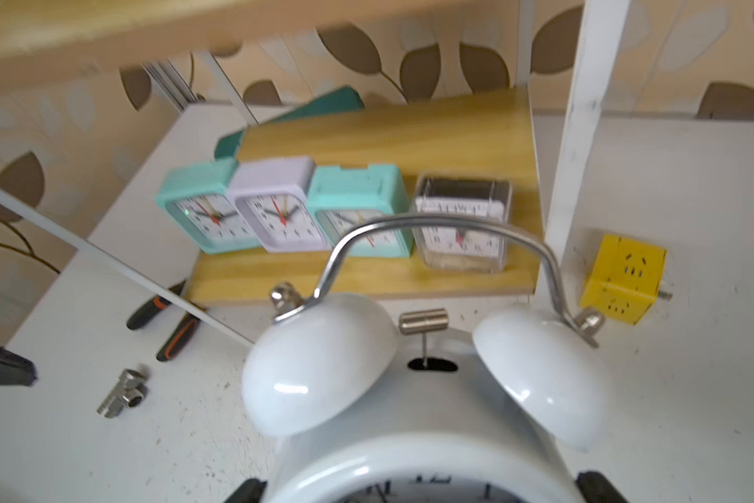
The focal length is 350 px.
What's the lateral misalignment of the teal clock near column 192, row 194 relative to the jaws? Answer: Left: 16.5 cm
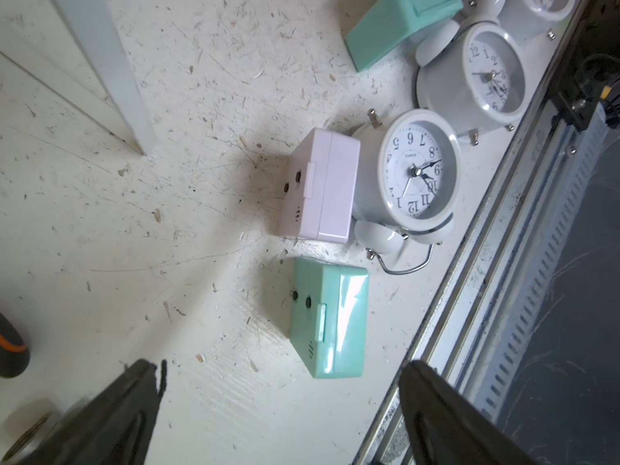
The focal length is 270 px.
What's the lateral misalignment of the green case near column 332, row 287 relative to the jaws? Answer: Right: 2.9 cm
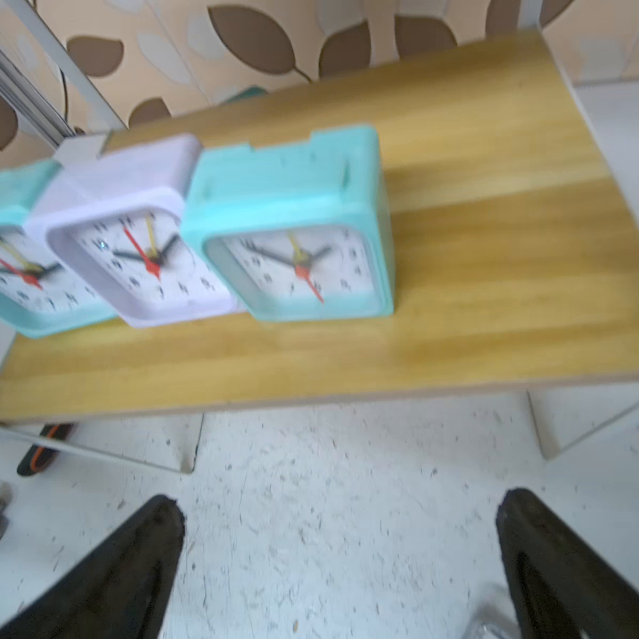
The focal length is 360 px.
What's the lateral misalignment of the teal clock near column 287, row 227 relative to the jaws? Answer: Left: 1.4 cm
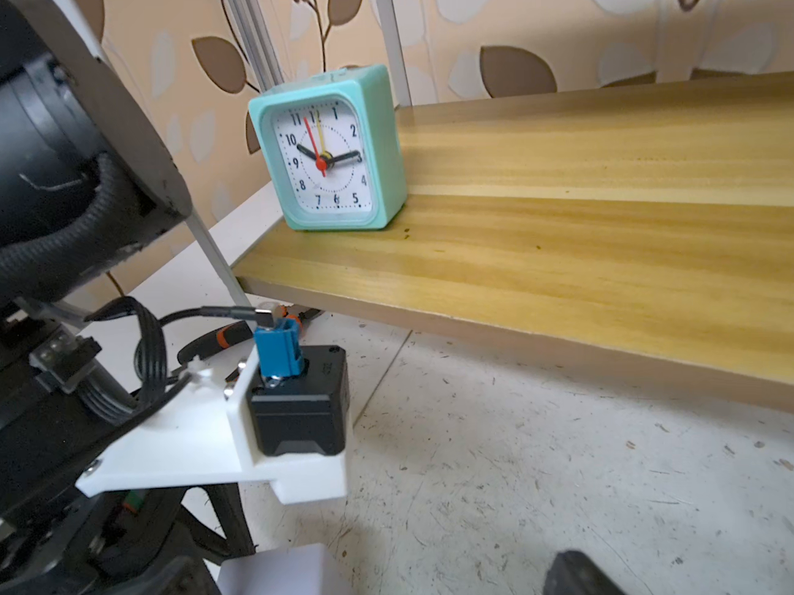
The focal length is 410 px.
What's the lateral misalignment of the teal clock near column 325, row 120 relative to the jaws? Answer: Left: 2.1 cm
